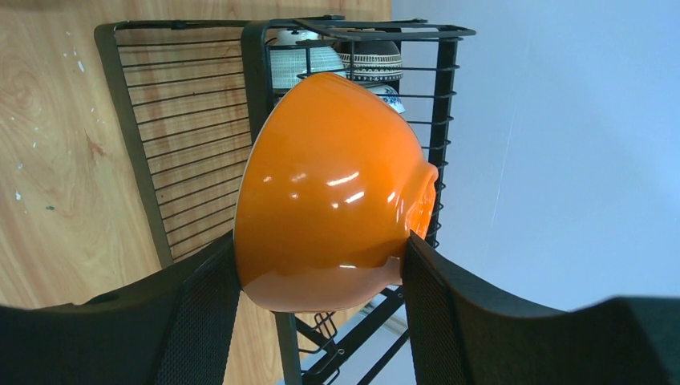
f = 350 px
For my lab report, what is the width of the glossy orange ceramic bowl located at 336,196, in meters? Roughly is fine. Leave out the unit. 0.06
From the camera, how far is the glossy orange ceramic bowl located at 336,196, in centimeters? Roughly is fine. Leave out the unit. 12
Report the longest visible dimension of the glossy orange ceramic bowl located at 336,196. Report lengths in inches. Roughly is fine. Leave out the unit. 4
